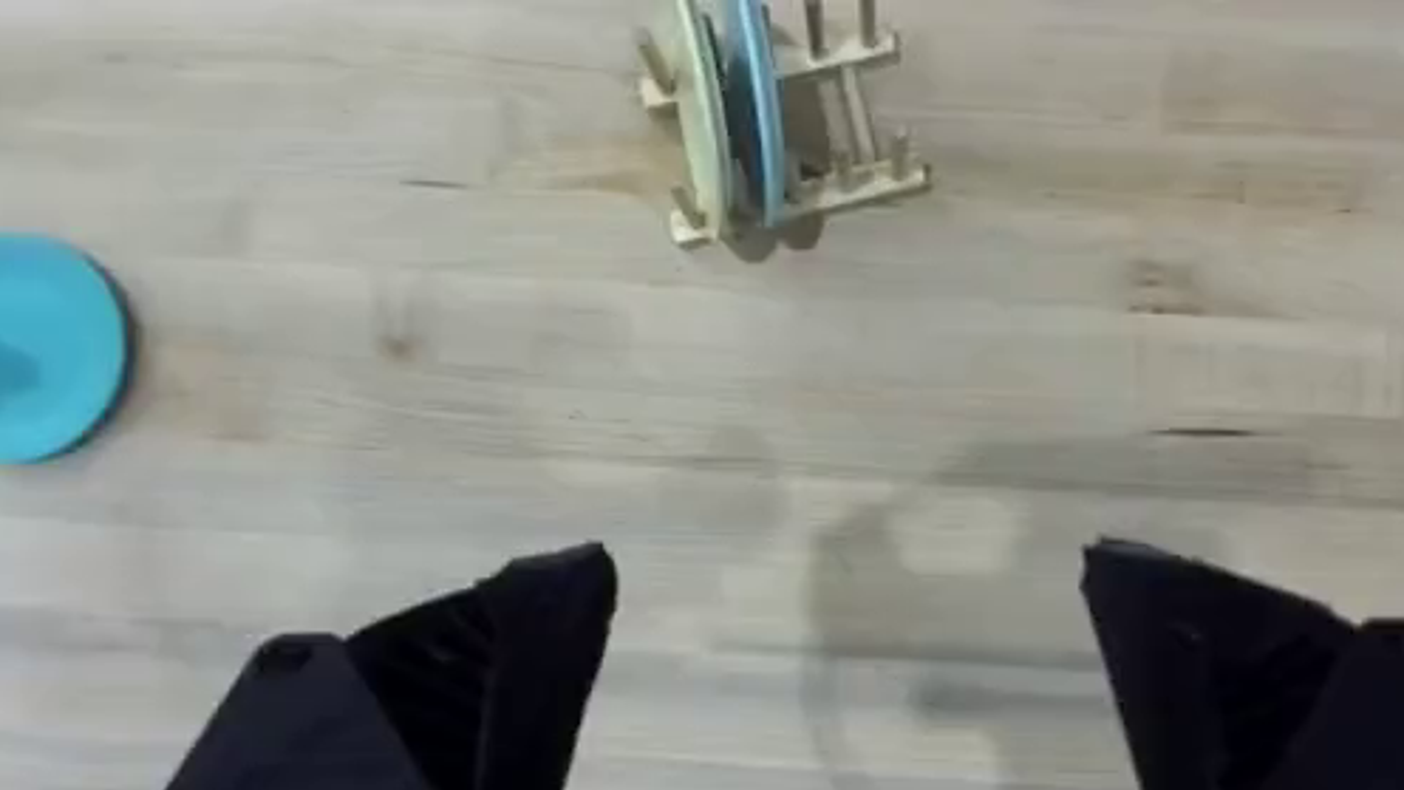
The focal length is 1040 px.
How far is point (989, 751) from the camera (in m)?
0.51
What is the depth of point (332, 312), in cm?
52.3
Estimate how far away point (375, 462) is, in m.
0.52
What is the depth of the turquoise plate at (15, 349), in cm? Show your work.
Real size ≈ 11.5 cm
Edges: (29, 236), (29, 462)
Size in pixels = 462 − 236 = 226 px
Distance = focal length × real size ÷ size in pixels = 1040 × 11.5 ÷ 226 = 52.9 cm
